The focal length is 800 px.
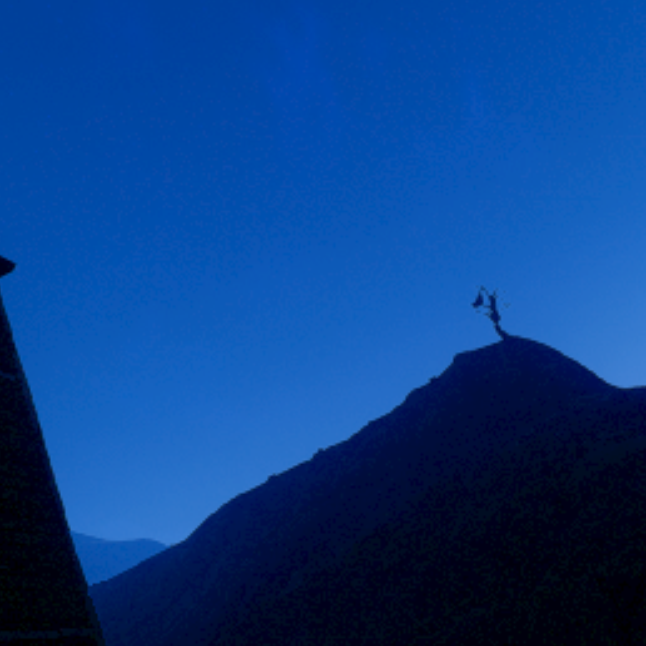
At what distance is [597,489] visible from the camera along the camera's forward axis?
23.7 meters

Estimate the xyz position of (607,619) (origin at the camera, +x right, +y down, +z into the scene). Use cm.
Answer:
(667, 696, 1752)

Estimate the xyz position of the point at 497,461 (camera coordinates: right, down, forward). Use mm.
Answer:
(7633, 5994, 34772)

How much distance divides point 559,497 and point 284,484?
3418cm

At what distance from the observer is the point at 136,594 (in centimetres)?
6014

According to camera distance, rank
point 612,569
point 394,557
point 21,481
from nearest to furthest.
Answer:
point 21,481
point 612,569
point 394,557

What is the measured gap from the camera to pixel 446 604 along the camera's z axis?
2476 cm

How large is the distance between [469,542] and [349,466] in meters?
23.2

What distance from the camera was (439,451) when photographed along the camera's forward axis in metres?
43.9

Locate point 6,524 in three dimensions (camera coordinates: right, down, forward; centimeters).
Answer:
(-406, 266, 1125)

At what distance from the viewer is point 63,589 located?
11.5 meters

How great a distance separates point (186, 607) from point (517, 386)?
83.5 ft

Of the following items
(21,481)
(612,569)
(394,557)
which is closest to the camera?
(21,481)

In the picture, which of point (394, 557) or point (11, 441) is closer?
point (11, 441)

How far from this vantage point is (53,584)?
11370mm

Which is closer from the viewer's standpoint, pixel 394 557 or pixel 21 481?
pixel 21 481

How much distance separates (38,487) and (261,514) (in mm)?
44906

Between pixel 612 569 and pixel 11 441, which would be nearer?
pixel 11 441

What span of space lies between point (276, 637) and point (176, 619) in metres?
22.2

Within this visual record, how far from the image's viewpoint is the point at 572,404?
40199mm

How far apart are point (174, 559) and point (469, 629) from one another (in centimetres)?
4578

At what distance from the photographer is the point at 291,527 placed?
149ft

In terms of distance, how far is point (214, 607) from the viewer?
42.4m
